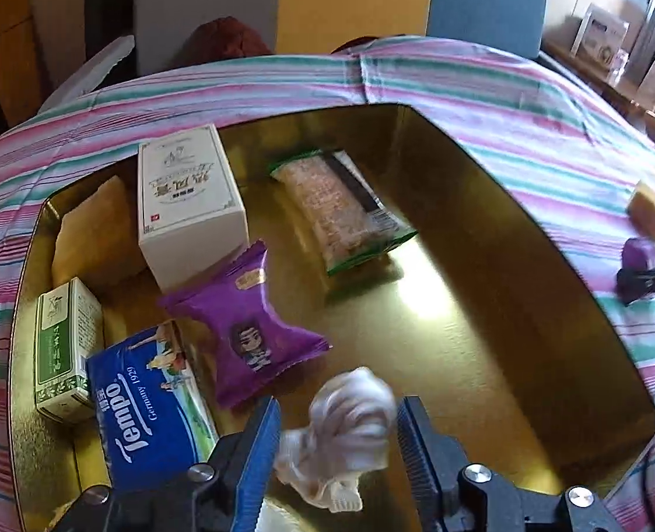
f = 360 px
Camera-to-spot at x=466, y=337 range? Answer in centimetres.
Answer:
19.1
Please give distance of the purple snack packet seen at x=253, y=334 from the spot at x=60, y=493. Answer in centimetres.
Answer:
12.4
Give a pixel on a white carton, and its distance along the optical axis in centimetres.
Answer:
x=192, y=212, 15.8 cm
